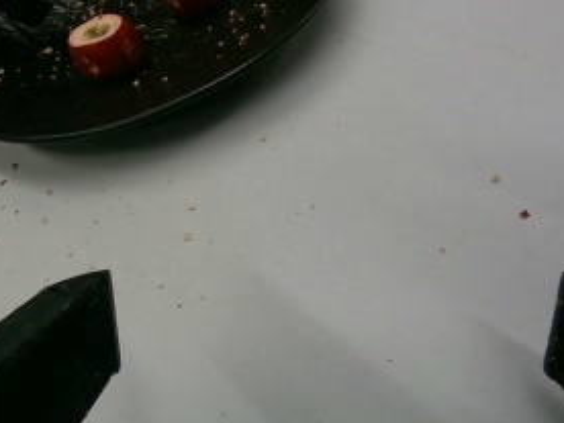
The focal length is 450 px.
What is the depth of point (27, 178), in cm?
19.4
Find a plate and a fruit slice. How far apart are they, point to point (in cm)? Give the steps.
Plate: pixel (21, 97), depth ≈ 20.6 cm
Fruit slice: pixel (105, 43), depth ≈ 19.1 cm
Difference in the image plane ≈ 4.9 cm
Depth difference = 20.6 - 19.1 = 1.5 cm
Total distance = √(difference in the image plane² + depth difference²) = √(4.9² + 1.5²) = 5.1 cm
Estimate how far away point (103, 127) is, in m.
0.162
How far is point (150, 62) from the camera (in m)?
0.205
